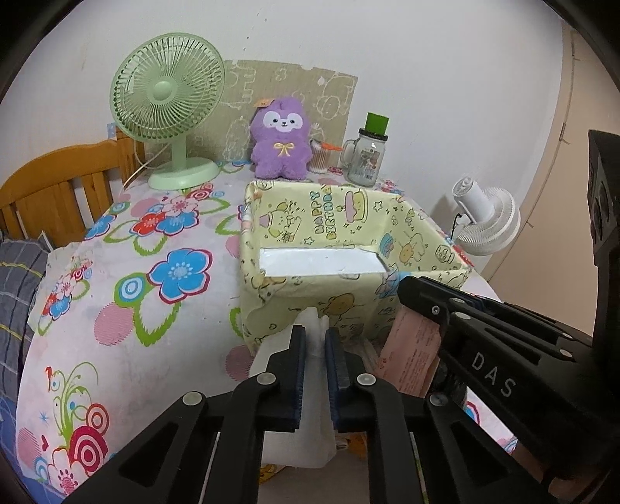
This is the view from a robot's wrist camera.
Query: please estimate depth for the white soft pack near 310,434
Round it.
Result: 10 cm.
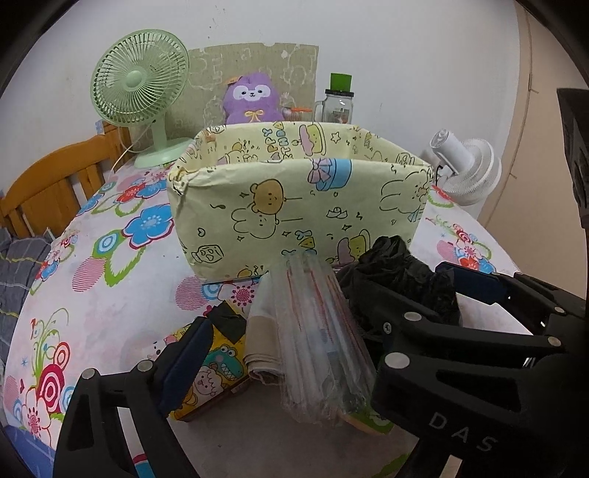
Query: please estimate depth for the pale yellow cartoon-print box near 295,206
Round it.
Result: 14 cm.
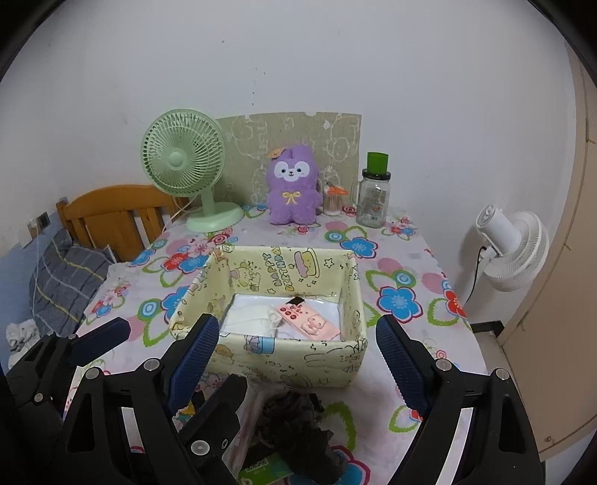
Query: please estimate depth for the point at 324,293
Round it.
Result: 34 cm.
